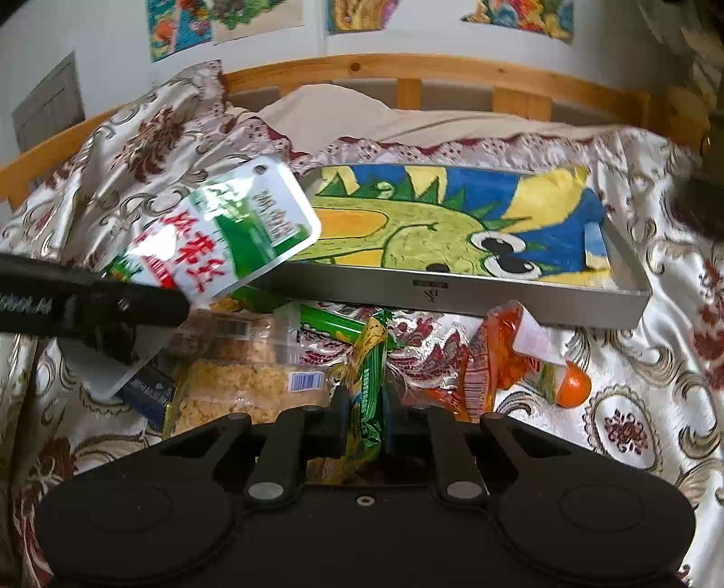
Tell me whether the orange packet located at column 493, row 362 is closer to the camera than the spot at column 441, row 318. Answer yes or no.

Yes

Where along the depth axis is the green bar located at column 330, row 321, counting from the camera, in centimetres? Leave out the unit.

25.3

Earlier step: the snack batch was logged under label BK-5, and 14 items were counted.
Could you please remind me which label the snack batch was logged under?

The snack batch was logged under label BK-5.

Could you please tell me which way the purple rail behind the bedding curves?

The rail is wooden brown, not purple; it arches upward.

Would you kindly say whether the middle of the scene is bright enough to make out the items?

Yes, it is lit well enough.

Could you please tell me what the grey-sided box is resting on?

It is resting on a patterned, shiny fabric cover.

